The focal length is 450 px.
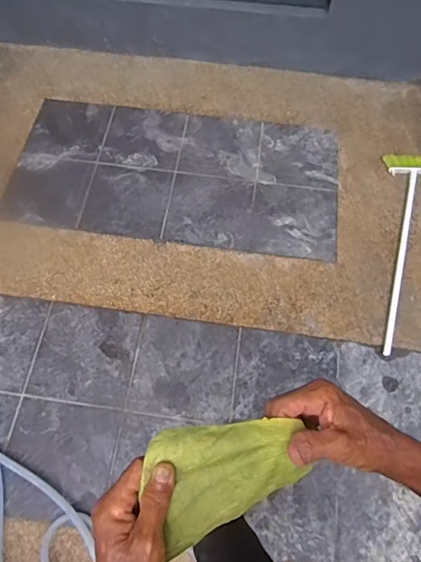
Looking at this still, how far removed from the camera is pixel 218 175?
64.90 inches

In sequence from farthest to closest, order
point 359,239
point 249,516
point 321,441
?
point 359,239 > point 249,516 > point 321,441

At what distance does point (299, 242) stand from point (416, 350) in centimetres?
49.2

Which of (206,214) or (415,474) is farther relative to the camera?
(206,214)

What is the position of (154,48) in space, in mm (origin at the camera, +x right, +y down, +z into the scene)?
(-237, -977, 1866)

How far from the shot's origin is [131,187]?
1627 millimetres

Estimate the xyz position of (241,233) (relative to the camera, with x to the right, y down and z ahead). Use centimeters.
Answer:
(10.8, -16.3, 154.9)

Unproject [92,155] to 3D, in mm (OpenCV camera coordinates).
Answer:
(-444, -471, 1684)

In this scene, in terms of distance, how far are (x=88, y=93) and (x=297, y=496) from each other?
5.320 feet

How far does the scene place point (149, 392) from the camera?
1325mm

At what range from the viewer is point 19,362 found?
135.4 cm

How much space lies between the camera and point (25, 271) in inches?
58.60

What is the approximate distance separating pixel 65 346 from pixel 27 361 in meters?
0.116

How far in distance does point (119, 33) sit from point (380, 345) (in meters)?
1.577

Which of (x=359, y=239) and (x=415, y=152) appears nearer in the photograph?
(x=359, y=239)

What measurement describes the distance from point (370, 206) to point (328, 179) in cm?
17.7

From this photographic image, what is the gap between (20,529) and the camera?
3.825 ft

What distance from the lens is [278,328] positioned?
1.419m

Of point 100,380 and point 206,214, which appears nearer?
point 100,380

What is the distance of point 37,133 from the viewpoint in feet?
5.689

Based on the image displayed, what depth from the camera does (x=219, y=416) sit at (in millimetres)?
1295

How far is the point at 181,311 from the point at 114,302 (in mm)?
214

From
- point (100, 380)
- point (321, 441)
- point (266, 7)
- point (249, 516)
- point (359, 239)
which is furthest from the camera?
point (266, 7)
